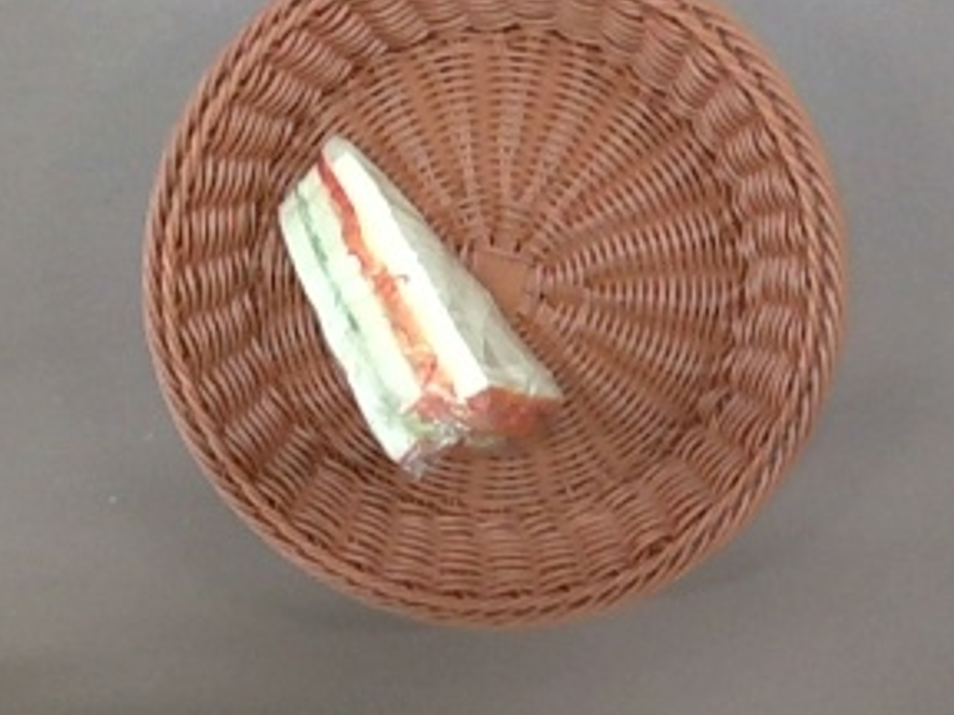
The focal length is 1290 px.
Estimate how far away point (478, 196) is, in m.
0.56
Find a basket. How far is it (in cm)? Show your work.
Position in the image: (581, 120)
Edge pixels: (147, 274), (843, 274)
Size in pixels = 843 - 147 = 696 px
Real size ≈ 28.8 cm
Distance = focal length · real size / size in pixels = 1290 · 28.8 / 696 = 53.4 cm
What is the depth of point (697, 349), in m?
0.58
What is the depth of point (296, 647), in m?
0.63
